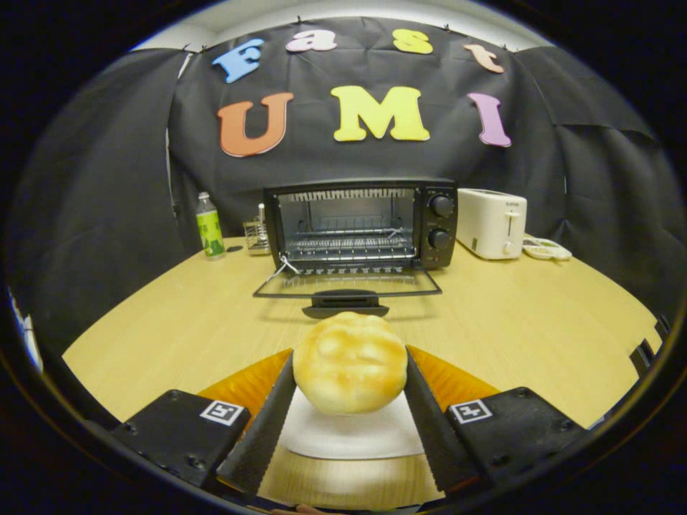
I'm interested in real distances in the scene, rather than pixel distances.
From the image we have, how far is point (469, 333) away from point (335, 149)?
2.445 ft

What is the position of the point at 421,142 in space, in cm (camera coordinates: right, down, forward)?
(27.7, -48.1, 70.1)

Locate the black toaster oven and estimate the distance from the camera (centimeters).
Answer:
(361,226), 60.8 centimeters

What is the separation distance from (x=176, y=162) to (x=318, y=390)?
1072 mm

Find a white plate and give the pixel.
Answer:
(351, 433)

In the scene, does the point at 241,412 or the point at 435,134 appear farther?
the point at 435,134

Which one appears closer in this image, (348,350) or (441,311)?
(348,350)

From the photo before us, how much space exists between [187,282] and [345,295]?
1.290 ft

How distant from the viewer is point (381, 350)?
0.11 metres

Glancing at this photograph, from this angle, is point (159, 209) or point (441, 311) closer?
point (441, 311)

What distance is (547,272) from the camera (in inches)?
14.18

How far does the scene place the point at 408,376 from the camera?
4.23 inches

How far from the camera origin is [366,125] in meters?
0.70

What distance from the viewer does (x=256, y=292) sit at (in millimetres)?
317

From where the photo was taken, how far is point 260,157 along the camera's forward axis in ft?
2.37

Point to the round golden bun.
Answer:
(350, 363)

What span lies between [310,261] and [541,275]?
0.50 metres

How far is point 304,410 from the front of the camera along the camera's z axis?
0.497ft

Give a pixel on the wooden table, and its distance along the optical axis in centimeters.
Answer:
[531, 321], 23.5 centimeters

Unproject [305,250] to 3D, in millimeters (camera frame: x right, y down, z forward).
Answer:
(-77, -16, 471)

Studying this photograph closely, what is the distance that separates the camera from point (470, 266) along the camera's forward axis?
1.425ft
